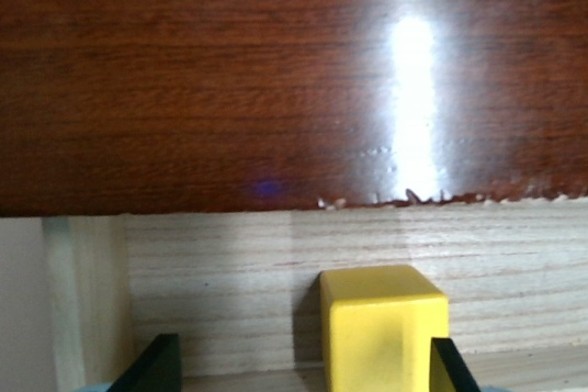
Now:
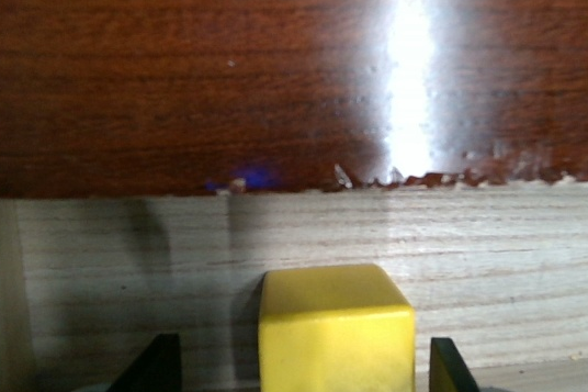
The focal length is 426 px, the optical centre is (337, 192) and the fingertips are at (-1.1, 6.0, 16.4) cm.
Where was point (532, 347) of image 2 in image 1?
[538, 335]
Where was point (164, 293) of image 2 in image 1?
[238, 289]
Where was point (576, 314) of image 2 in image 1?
[575, 307]
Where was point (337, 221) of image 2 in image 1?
[378, 229]
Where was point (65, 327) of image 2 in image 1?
[159, 317]
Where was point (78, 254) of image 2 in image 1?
[171, 257]
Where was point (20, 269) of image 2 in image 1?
[125, 269]
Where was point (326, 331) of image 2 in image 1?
[379, 314]
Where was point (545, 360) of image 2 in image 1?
[550, 346]
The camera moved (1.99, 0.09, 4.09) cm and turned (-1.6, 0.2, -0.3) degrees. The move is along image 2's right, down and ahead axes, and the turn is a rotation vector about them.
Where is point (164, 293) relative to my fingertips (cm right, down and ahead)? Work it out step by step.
Same point in image 1: (238, 289)
Lens distortion: small
With the camera's turn undone = (238, 289) rotated by (1.6, -0.2, 0.3) degrees = (237, 276)
Shift in x = 237 − 164 = 73 px
Pixels from centre = 237 − 337 = -100 px
Depth = (focal length × move right − pixels from centre × move ahead) ÷ shift = (426 × 1.99 − (-100) × 4.09) ÷ 73 = (847.74 − (-409)) ÷ 73 = 1256.74 ÷ 73 = 17.2 cm
Right of the camera = (x − centre x) × depth ÷ focal length = (164 − 337) × 17.2 ÷ 426 = -7.0 cm
Down from the camera = (y − centre y) × depth ÷ focal length = (293 − 192) × 17.2 ÷ 426 = 4.1 cm
From the fingertips = (right, down, depth) − fingertips = (-7.0, 4.1, 17.2) − (-1.1, 6.0, 16.4) = (-5.9, -1.9, 0.8) cm
Between the fingers? no
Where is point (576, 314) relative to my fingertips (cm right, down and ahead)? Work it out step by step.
Same point in image 1: (575, 307)
Lens distortion: small
With the camera's turn undone = (575, 307) rotated by (1.6, -0.2, 0.3) degrees = (571, 295)
Shift in y = 295 − 314 = -19 px
Pixels from centre = 295 − 192 = 103 px
Depth = (focal length × move down − pixels from centre × move ahead) ÷ shift = (426 × 0.09 − 103 × 4.09) ÷ (-19) = (38.34 − 421.27) ÷ (-19) = -382.93 ÷ (-19) = 20.2 cm
Right of the camera ≈ 11.5 cm
Down from the camera ≈ 5.8 cm
From the fingertips = (right, down, depth) − fingertips = (11.5, 5.8, 20.2) − (-1.1, 6.0, 16.4) = (12.6, -0.2, 3.8) cm
Between the fingers? no
